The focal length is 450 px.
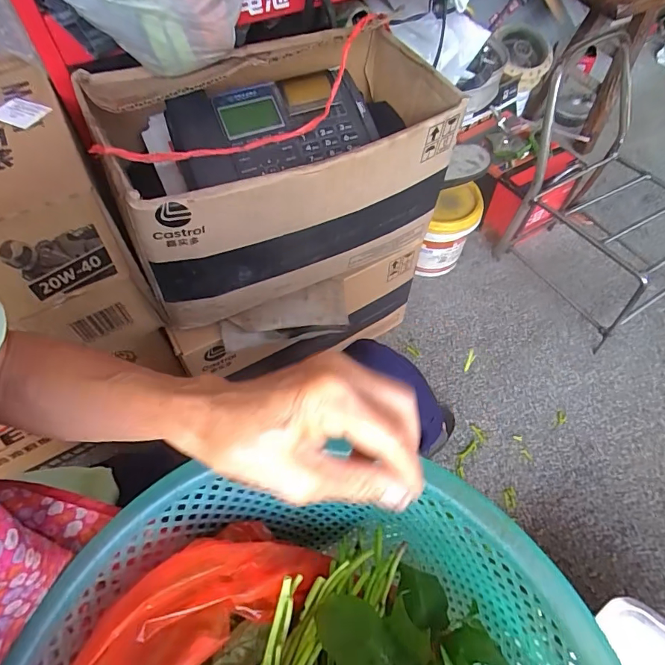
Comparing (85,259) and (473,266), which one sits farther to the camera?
(473,266)

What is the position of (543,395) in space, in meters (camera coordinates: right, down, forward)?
(0.379, 0.111, 0.806)

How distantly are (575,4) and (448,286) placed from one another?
746 mm

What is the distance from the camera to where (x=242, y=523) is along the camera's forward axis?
364 mm

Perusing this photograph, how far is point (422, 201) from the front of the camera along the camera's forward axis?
1.962 feet

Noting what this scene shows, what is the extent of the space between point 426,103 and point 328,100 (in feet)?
0.470

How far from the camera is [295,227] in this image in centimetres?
49.7

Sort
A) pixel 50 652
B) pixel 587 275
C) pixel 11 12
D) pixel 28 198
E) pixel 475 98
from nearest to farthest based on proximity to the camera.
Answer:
pixel 50 652 → pixel 28 198 → pixel 11 12 → pixel 475 98 → pixel 587 275

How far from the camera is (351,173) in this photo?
463mm

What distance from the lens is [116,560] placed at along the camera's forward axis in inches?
12.55

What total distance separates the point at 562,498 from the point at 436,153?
1.857 ft

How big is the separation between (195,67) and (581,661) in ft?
1.963

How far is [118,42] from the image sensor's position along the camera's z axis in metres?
0.449

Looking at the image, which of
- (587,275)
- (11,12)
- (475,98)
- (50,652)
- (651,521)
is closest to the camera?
(50,652)

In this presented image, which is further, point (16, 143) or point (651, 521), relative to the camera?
point (651, 521)

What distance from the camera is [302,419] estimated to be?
0.224 m

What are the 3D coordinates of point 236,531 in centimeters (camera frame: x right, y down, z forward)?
(-7.3, 15.2, 36.2)

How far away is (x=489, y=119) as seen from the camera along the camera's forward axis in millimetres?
972

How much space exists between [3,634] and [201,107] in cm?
49.8

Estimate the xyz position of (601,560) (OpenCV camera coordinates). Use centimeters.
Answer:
(39.2, 32.8, 67.4)

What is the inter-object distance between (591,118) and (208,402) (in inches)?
48.99

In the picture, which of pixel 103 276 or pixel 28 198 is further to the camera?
pixel 103 276

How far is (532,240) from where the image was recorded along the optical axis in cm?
99.3
